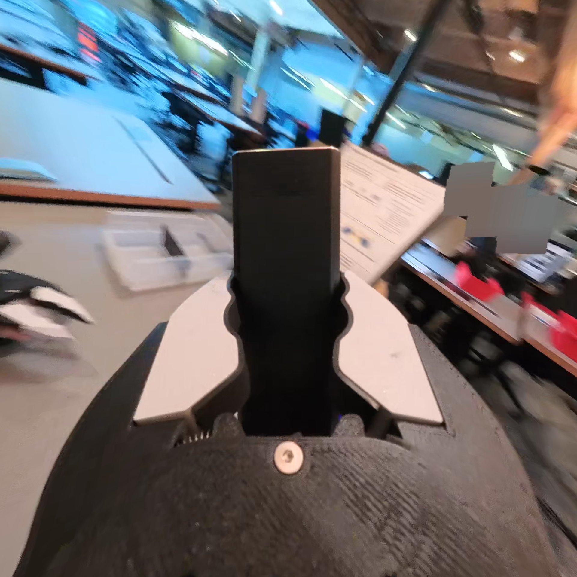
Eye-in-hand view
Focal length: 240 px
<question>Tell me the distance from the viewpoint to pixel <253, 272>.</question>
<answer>0.112 m.</answer>
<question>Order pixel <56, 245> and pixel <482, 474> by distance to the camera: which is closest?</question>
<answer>Pixel <482, 474>.</answer>
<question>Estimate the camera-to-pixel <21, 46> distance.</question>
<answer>1.896 m.</answer>
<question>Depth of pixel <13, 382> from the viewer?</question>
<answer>0.377 m.</answer>
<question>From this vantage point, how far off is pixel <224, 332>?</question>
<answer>0.086 m.</answer>
